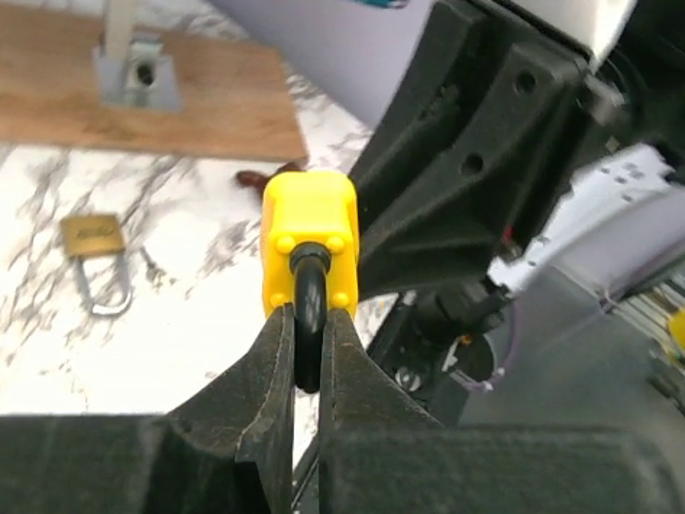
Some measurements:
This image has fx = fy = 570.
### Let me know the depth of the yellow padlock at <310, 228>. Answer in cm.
Roughly 14.9 cm from the viewpoint.

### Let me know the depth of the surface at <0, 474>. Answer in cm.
Roughly 3.2 cm from the viewpoint.

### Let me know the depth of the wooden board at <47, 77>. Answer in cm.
Roughly 66.2 cm from the viewpoint.

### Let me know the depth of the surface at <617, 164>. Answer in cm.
Roughly 53.1 cm from the viewpoint.

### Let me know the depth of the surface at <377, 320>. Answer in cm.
Roughly 70.5 cm from the viewpoint.

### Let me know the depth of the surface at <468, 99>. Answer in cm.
Roughly 22.1 cm from the viewpoint.

